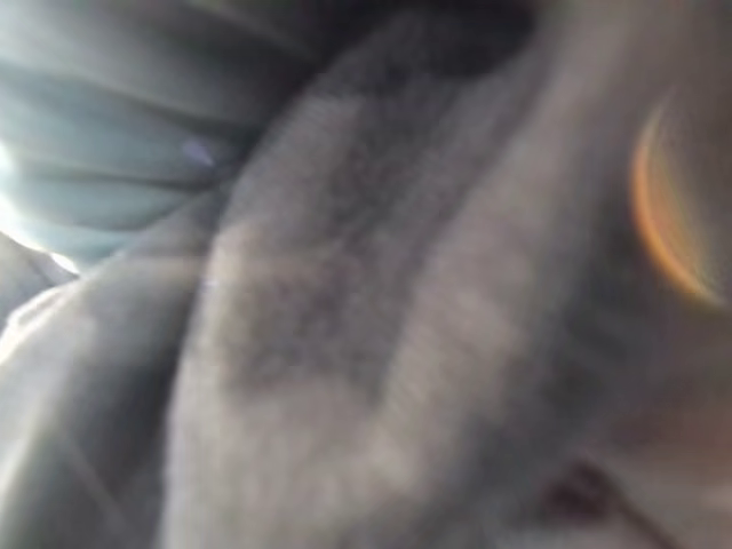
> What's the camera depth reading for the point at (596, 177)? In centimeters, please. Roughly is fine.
From where the picture was taken, the point at (596, 177) is about 8 cm away.
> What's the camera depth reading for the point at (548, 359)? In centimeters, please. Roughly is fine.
From where the picture was taken, the point at (548, 359) is about 8 cm away.
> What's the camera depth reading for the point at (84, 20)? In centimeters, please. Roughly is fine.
From where the picture was taken, the point at (84, 20) is about 7 cm away.
